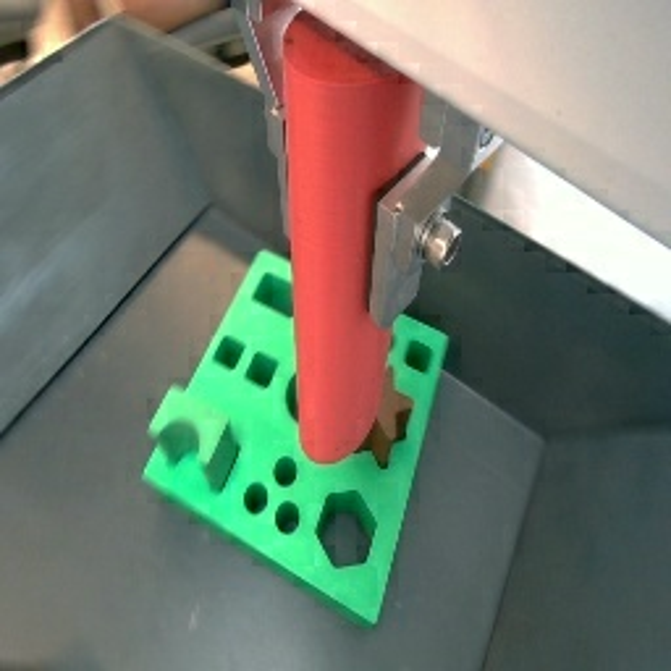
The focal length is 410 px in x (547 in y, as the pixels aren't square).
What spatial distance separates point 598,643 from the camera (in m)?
0.307

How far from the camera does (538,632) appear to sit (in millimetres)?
339

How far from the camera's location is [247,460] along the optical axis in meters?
0.382

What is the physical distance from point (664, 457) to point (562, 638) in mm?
148

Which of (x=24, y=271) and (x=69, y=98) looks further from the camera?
(x=69, y=98)

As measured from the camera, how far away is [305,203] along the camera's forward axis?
0.422ft

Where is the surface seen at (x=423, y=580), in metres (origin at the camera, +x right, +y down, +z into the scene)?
(0.091, 0.175, 0.387)

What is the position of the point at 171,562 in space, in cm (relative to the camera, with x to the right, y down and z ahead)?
(-15.0, 16.3, 39.0)

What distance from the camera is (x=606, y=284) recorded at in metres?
0.348

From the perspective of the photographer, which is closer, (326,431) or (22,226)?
(326,431)

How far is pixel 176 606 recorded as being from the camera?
14.74 inches

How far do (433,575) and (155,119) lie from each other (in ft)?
1.766

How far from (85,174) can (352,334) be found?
1.564 feet

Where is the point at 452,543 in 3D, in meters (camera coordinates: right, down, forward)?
(0.123, 0.154, 0.402)

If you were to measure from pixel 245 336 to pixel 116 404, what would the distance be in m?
0.161

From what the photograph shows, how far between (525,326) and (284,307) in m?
0.271

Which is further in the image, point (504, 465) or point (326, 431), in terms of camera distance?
point (504, 465)

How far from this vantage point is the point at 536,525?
39.7 centimetres

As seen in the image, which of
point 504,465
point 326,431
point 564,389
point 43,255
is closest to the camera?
point 326,431

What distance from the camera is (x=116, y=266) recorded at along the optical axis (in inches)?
20.09

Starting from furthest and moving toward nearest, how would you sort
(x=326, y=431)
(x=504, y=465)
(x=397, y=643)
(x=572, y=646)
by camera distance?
(x=504, y=465), (x=397, y=643), (x=572, y=646), (x=326, y=431)

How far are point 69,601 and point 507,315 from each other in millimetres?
466

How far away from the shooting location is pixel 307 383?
185 mm
